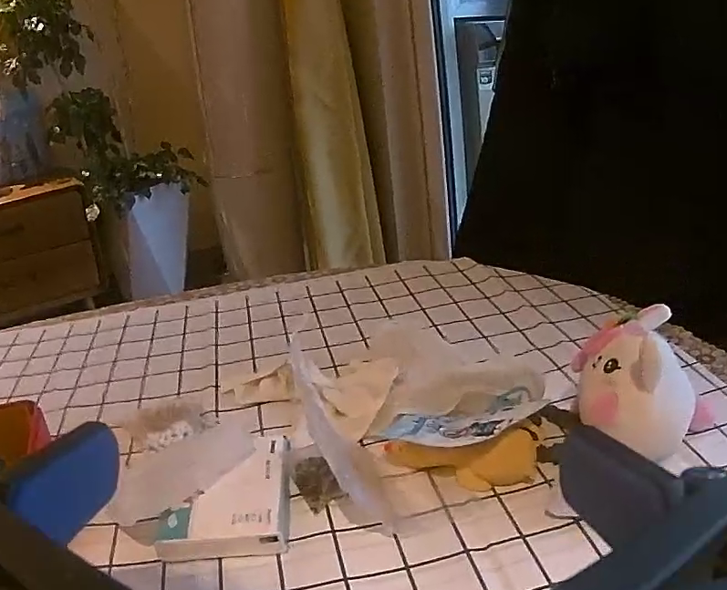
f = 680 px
Q1. Which is nearest the camera out of the white box at (235, 512) and the spot at (3, 528)?
A1. spot at (3, 528)

Q2. Given the spot at (269, 49) and the spot at (516, 151), return the one closer to the camera.
A2. spot at (516, 151)

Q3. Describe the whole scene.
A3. A table covered with a white cloth with a dark grid pattern holds a cluttered pile of plastic wrapping, a white box, crumpled pale cloth and some plush toys. Dark gripper fingers reach in from the lower left and lower right. Behind the table are curtains, a wooden cabinet and a leafy plant in a tall white pot.

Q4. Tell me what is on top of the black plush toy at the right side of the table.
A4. The plush toy at the right is white, not black, and it has pink and white pieces on top of its head.

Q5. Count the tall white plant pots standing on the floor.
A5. There is one tall white plant pot on the floor.

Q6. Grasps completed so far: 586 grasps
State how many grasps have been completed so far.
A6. 586 grasps

